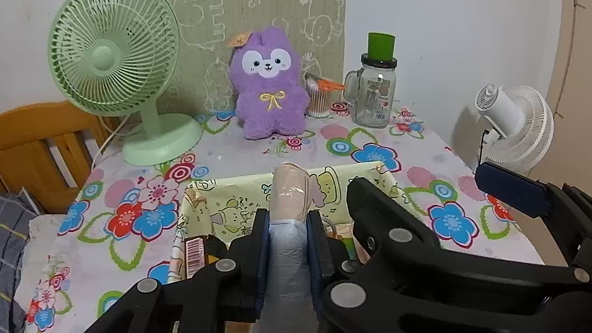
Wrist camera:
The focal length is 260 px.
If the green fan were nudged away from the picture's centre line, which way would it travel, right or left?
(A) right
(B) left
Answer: B
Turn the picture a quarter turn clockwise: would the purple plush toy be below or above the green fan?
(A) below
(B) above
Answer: A
